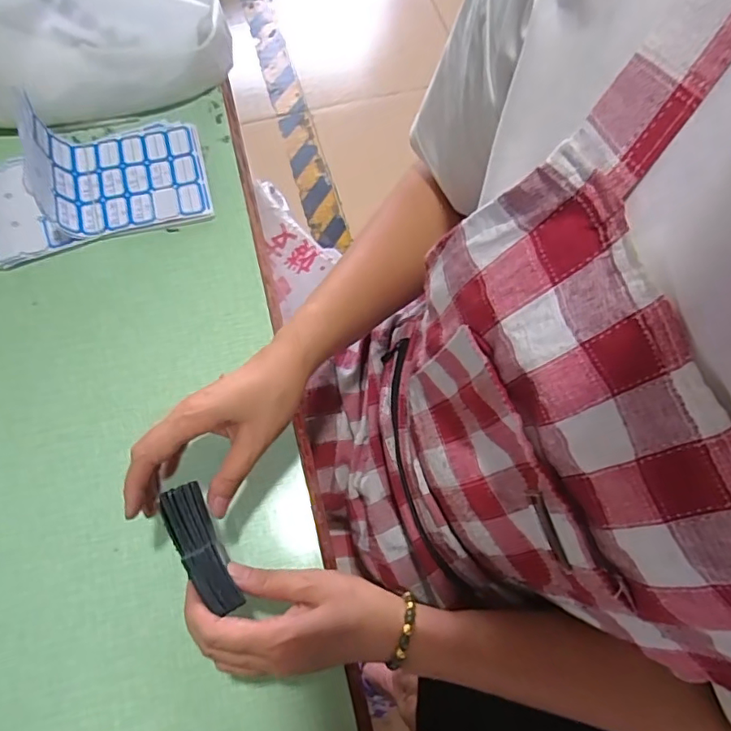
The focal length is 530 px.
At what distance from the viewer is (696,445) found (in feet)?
0.67

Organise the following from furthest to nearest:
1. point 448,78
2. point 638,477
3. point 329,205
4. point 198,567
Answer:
1. point 329,205
2. point 448,78
3. point 198,567
4. point 638,477

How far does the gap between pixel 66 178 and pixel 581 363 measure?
52.2 cm

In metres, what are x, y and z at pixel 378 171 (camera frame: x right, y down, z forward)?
(0.036, -0.667, 1.936)

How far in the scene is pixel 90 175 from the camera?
0.54m

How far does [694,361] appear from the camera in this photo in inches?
7.79

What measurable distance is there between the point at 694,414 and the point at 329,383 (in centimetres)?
34.5

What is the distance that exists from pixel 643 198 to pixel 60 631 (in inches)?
17.98

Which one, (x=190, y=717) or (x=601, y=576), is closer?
(x=601, y=576)

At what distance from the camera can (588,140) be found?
208mm

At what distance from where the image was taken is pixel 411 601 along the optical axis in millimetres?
335

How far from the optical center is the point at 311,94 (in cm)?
167.9

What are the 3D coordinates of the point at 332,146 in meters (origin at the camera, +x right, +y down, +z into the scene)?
(-0.112, -0.684, 1.751)

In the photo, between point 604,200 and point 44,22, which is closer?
point 604,200

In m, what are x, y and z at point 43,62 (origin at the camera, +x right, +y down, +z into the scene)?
(-0.316, -0.292, 0.528)

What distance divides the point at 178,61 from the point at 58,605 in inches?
20.86

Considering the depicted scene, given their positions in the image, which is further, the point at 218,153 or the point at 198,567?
the point at 218,153

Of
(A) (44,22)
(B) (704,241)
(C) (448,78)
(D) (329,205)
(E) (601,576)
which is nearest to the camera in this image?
(B) (704,241)

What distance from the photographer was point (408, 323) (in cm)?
47.1

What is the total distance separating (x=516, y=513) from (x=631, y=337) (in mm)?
149

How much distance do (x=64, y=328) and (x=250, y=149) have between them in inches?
47.49

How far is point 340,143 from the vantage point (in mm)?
1752

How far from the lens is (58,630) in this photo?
37.2 cm
